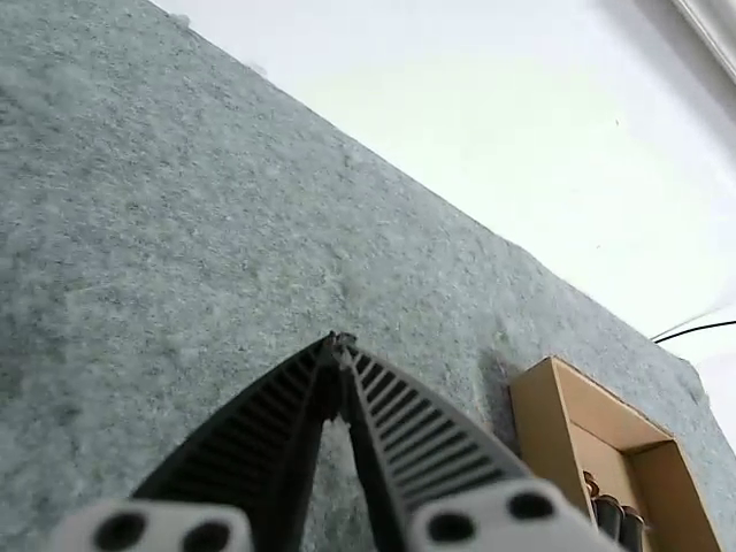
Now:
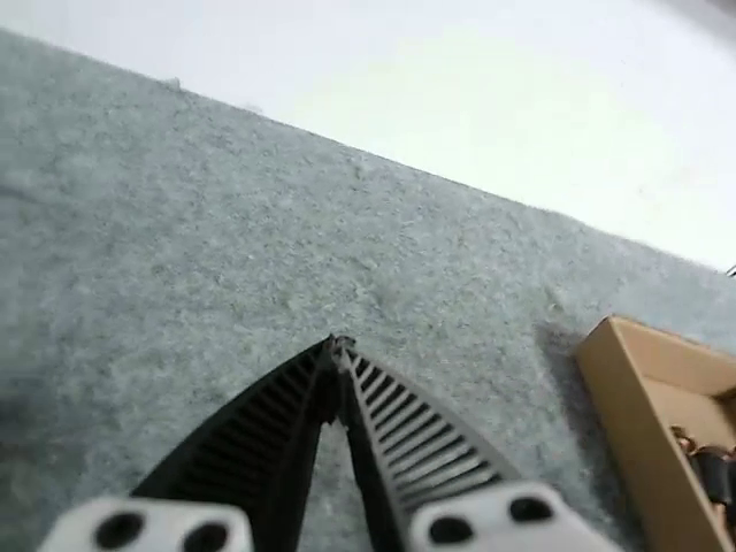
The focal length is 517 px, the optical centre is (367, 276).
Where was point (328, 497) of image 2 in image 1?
hidden
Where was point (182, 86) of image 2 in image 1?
[190, 26]
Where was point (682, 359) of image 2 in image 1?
[604, 410]
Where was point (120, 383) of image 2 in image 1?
[72, 315]
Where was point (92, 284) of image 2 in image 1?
[60, 205]
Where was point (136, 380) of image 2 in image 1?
[89, 315]
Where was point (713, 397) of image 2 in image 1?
[620, 450]
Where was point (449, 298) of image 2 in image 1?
[408, 305]
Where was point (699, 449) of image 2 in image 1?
[601, 496]
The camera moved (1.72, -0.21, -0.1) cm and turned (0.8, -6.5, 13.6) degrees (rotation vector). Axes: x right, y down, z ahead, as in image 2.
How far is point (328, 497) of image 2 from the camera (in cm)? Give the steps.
Same point in image 1: hidden, so can't triangulate
Depth: about 21.4 cm
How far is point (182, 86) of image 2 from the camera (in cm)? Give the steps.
Same point in image 1: (190, 26)
Lens distortion: small
Without the rotation = (190, 26) rotated by (-0.8, 6.5, -13.6) degrees = (204, 83)
Disparity in x = 204 - 182 = 22 px
Pixels from centre = 204 - 367 = -163 px
Depth = (focal length * move right - pixels from centre * move ahead) / disparity = (517 * 1.72 - (-163) * (-0.1)) / 22 = (889.24 - 16.3) / 22 = 872.94 / 22 = 39.7 cm
